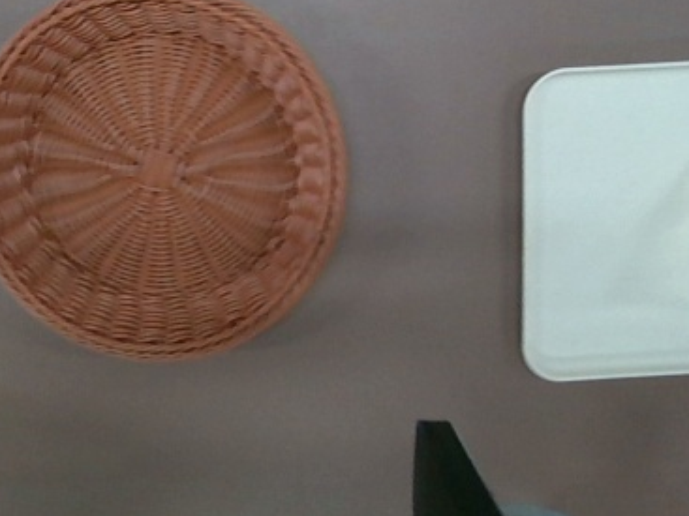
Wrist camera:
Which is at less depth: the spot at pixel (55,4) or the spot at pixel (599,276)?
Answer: spot at pixel (55,4)
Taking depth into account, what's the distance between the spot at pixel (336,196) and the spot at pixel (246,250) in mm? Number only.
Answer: 96
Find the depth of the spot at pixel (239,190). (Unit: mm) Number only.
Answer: 589
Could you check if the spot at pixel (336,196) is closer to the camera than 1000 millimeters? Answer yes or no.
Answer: Yes
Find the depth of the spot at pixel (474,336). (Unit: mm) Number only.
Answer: 653
